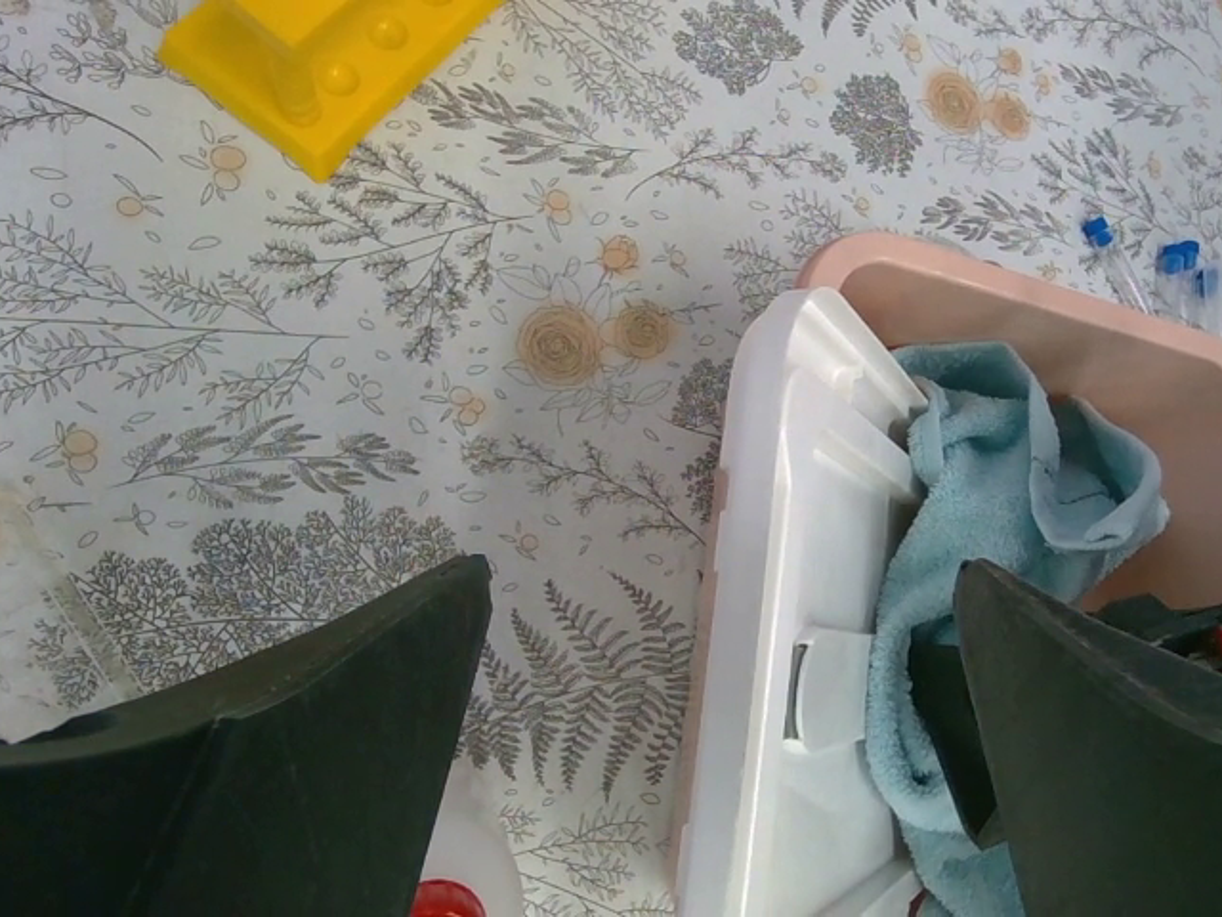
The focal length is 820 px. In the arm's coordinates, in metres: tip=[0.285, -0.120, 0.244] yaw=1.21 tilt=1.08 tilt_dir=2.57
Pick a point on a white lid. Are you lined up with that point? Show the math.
White lid: pixel (789, 476)
Going straight down, the gripper lands at: (536, 588)
Offset right in the picture ~ 0.035 m
Offset up in the picture ~ 0.026 m
Picture right, in the arm's axes = (cos(yaw), sin(yaw)) = (cos(1.21), sin(1.21)) = (0.353, 0.936)
Picture up, in the arm's axes = (-sin(yaw), cos(yaw)) = (-0.936, 0.353)
Move = offset right * picture right + offset up * picture up = 0.035 * (0.353, 0.936) + 0.026 * (-0.936, 0.353) = (-0.012, 0.042) m
New position = tip + move = (0.285, -0.120) + (-0.012, 0.042) = (0.273, -0.078) m
Distance to move = sqrt((-0.012)**2 + 0.042**2) = 0.044 m
Lined up (within 0.02 m)? 0.044 >= 0.02, so no
